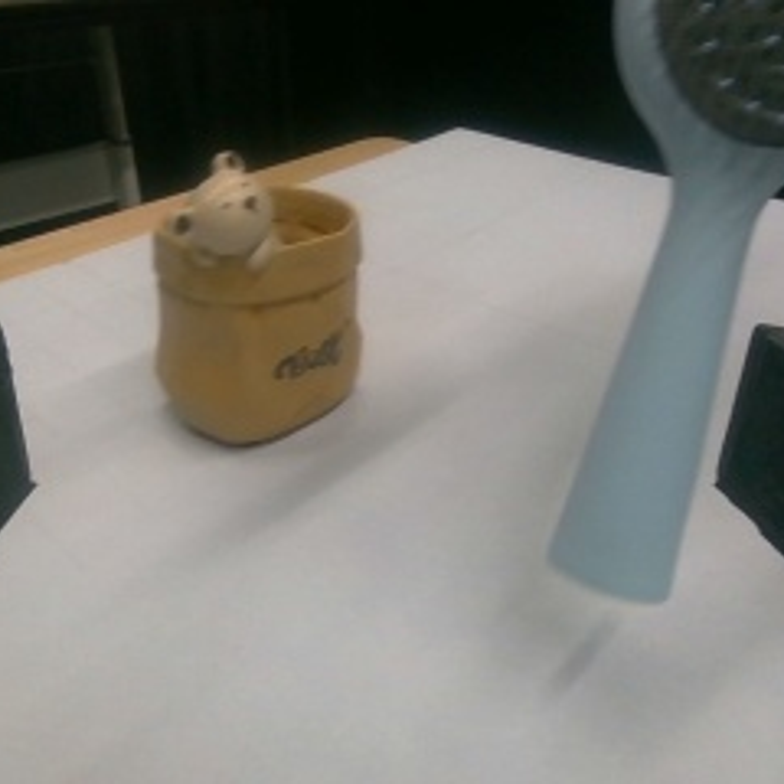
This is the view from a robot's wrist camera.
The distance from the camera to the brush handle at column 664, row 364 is 17.0 centimetres.
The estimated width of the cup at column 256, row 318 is 7.4 centimetres.
